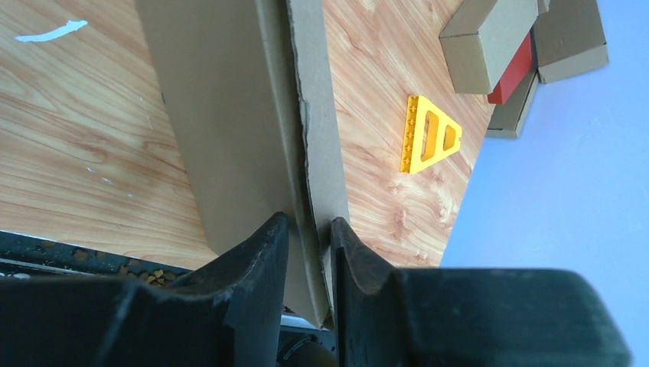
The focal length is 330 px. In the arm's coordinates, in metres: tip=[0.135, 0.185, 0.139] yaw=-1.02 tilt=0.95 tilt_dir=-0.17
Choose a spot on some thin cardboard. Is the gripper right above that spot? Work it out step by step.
Thin cardboard: at (487, 28)
Spot straight below the gripper: (308, 221)
Error right in the picture ≈ 0.355 m
Error up in the picture ≈ 0.146 m
Picture right, in the arm's axes = (cos(yaw), sin(yaw)) = (cos(-1.02), sin(-1.02)) = (0.523, -0.852)
Picture up, in the arm's axes = (-sin(yaw), cos(yaw)) = (0.852, 0.523)
Move = error right × picture right + error up × picture up = 0.355 × (0.523, -0.852) + 0.146 × (0.852, 0.523) = (0.310, -0.226) m
Target = tip + move = (0.135, 0.185) + (0.310, -0.226) = (0.445, -0.041) m
Length of the move = √(0.310² + (-0.226)²) = 0.384 m
Lined up (within 0.02 m)? 0.384 ≥ 0.02, so no
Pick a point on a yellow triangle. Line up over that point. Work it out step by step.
Yellow triangle: at (422, 154)
Spot straight below the gripper: (308, 221)
Error right in the picture ≈ 0.308 m
Error up in the picture ≈ -0.012 m (measured parallel to the ground, though from here the point appears above the landing spot)
Picture right, in the arm's axes = (cos(yaw), sin(yaw)) = (cos(-1.02), sin(-1.02)) = (0.523, -0.852)
Picture up, in the arm's axes = (-sin(yaw), cos(yaw)) = (0.852, 0.523)
Move = error right × picture right + error up × picture up = 0.308 × (0.523, -0.852) + (-0.012) × (0.852, 0.523) = (0.151, -0.269) m
Target = tip + move = (0.135, 0.185) + (0.151, -0.269) = (0.286, -0.084) m
Length of the move = √(0.151² + (-0.269)²) = 0.308 m
Lined up to begin with (within 0.02 m)? 0.308 ≥ 0.02, so no
